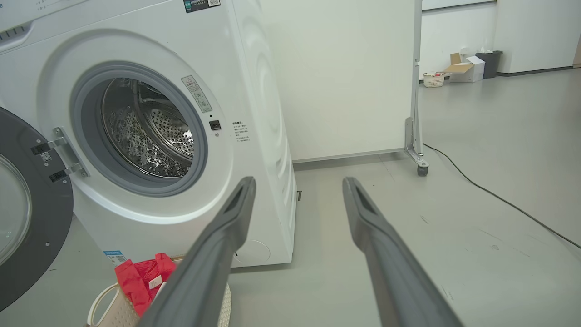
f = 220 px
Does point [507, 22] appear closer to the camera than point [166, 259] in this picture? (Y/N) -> N.
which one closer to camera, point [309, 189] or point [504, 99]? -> Point [309, 189].
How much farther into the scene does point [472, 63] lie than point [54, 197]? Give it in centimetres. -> About 207.1 centimetres.
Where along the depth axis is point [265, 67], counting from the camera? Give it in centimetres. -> About 63.0 centimetres.
